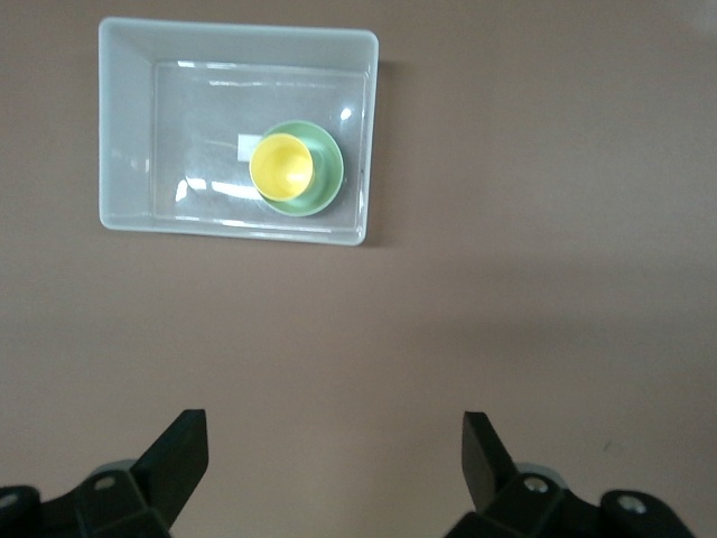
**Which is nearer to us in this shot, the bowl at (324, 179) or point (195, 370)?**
The bowl at (324, 179)

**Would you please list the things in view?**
Clear bin, yellow cup, green bowl, white label, black gripper fingers

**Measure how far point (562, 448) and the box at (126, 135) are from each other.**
About 74.1 centimetres

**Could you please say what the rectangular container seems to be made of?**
It seems to be made of translucent plastic.

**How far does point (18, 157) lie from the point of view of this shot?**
About 60.8 centimetres

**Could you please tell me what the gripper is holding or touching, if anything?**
The gripper isn't holding or touching anything.

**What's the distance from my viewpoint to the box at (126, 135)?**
About 54.1 centimetres

